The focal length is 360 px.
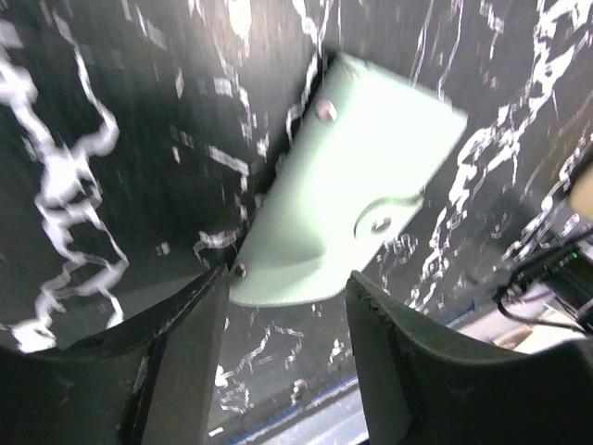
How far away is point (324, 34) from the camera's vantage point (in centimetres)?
10.8

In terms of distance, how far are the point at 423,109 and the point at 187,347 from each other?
0.350 ft

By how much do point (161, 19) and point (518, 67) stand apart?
0.159 metres

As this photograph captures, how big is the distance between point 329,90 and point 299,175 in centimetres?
2.9

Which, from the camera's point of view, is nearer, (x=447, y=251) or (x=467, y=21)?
(x=467, y=21)

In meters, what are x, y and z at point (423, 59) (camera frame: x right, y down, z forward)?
(0.050, -0.061, 0.134)

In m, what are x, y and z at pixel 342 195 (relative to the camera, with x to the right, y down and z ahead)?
(0.020, -0.011, 0.136)

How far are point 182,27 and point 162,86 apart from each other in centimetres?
1.6

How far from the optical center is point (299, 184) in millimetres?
127

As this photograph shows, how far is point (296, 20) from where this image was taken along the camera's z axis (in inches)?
3.97

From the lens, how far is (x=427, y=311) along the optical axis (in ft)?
1.175

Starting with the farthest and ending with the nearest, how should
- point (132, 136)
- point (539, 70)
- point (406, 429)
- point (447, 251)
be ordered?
1. point (447, 251)
2. point (539, 70)
3. point (132, 136)
4. point (406, 429)

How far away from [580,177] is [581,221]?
0.508ft

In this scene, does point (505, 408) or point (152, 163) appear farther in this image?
point (152, 163)

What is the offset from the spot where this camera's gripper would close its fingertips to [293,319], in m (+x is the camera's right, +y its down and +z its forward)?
(0.004, 0.039, 0.075)

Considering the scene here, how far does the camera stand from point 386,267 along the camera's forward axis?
0.788 feet

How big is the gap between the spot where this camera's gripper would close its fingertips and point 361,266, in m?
0.052

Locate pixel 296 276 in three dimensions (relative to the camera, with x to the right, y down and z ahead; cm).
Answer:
(0.3, 2.3, 16.2)

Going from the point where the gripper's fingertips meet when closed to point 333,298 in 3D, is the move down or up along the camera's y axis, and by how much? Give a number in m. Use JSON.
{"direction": "down", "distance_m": 0.028}

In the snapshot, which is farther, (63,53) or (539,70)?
(539,70)

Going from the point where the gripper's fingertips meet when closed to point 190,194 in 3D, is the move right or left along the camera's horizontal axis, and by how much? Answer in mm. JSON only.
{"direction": "left", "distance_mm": 32}

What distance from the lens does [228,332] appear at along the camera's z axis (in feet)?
0.645

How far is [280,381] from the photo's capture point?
29.0 cm

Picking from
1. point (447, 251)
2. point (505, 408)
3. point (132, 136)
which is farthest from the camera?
point (447, 251)

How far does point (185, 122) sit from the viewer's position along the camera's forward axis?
4.14 inches

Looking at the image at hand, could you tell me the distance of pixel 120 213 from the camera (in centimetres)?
11.5

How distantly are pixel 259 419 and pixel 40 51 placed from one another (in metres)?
0.337
